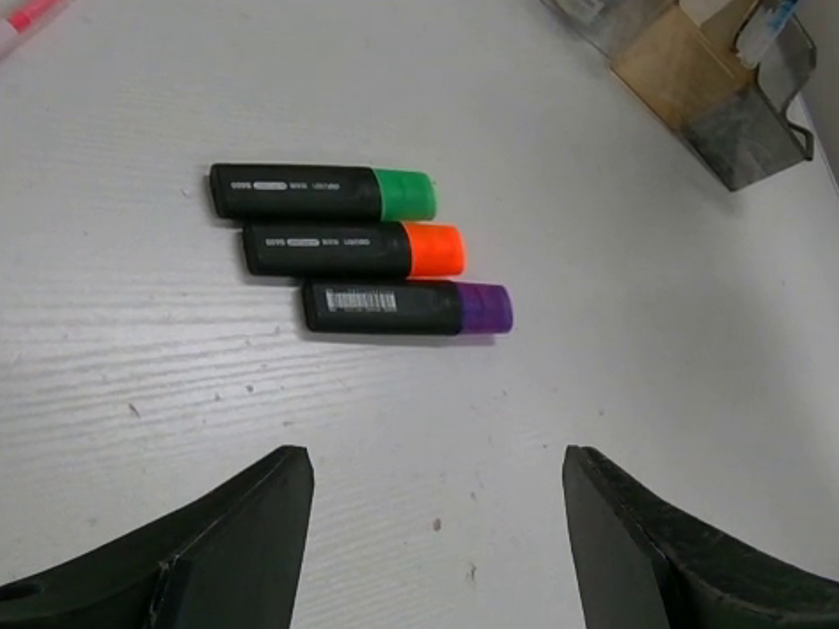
If pixel rows were numbered from the bottom of the photo upward, which of the purple marker @ (435, 307) or the green marker @ (250, 192) would sit on a higher-numbered row? Answer: the green marker
Suppose the picture is spun 180°: on which side of the purple marker @ (435, 307) does the green marker @ (250, 192) land, right or left? Answer: right
To help a person at the camera spot the green marker @ (250, 192), should I tell them it's left or right of the purple marker @ (435, 307)? Answer: left
